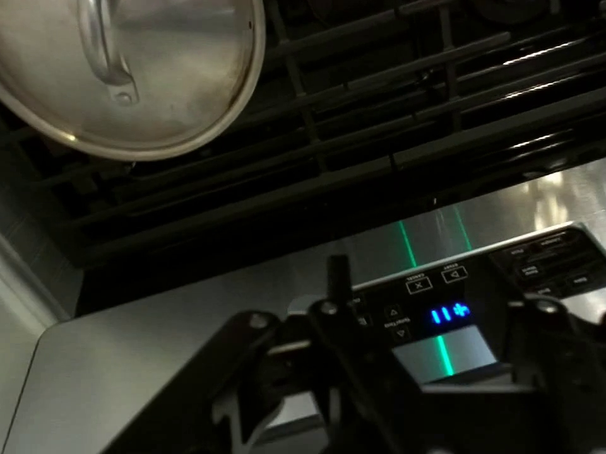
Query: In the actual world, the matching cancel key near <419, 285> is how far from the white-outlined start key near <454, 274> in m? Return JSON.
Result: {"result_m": 0.030}
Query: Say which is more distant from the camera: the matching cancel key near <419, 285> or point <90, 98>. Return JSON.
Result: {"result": "matching cancel key near <419, 285>"}
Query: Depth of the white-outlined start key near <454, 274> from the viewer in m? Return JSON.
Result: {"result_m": 0.378}
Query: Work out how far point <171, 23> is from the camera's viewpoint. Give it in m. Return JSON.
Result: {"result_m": 0.318}
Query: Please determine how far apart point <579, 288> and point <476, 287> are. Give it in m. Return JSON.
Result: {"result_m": 0.239}
